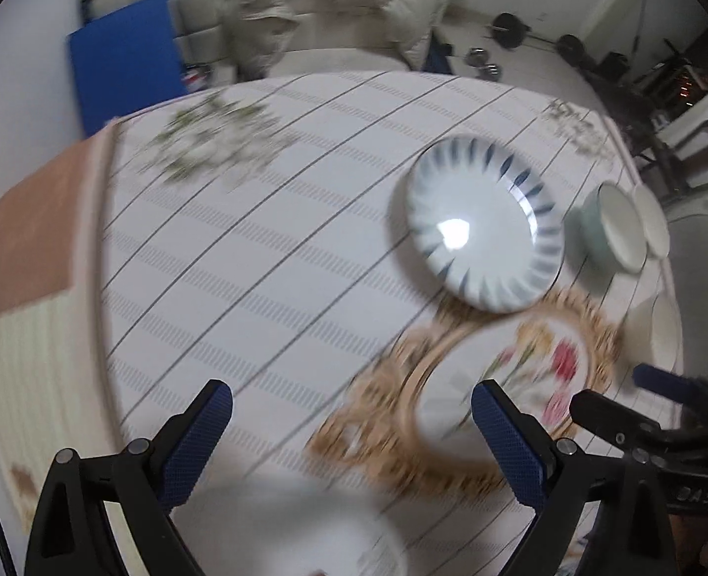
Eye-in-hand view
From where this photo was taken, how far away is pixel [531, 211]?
28.6 cm from the camera.

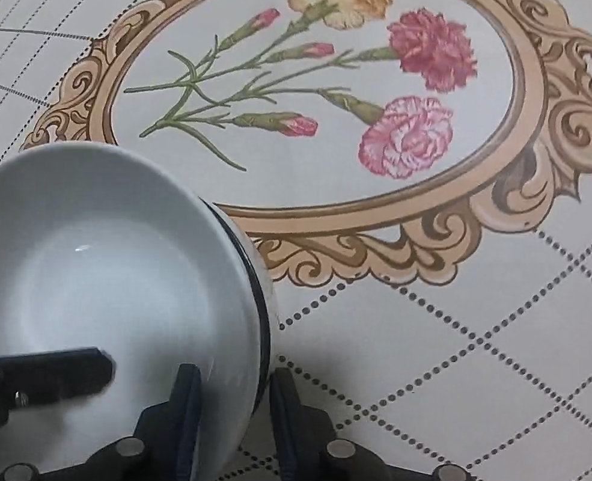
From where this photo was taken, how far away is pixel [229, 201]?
17.3 cm from the camera.

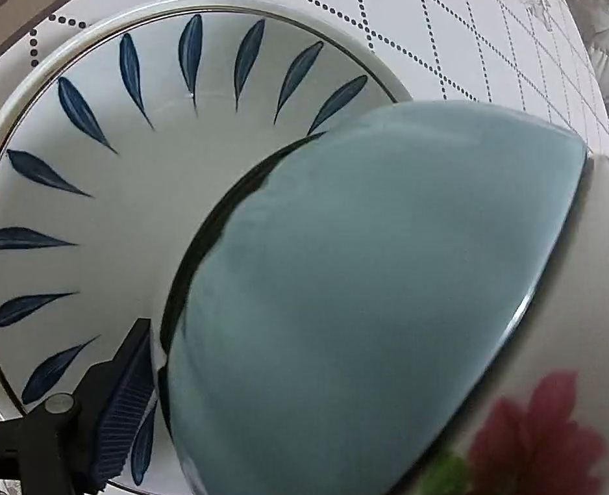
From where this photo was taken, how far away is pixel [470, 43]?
23.5 cm from the camera.

